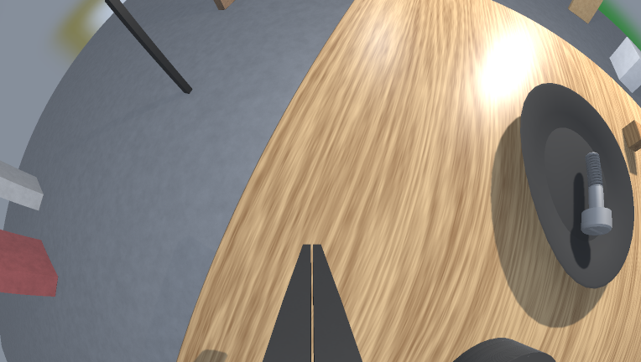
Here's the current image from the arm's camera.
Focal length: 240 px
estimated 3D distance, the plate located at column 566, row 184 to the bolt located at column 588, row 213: 41 mm
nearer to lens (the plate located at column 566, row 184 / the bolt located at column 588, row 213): the bolt
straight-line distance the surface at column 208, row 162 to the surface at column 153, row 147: 392 mm
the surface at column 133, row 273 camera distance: 822 mm
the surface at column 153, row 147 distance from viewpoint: 1020 mm
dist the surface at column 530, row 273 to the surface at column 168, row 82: 1632 mm
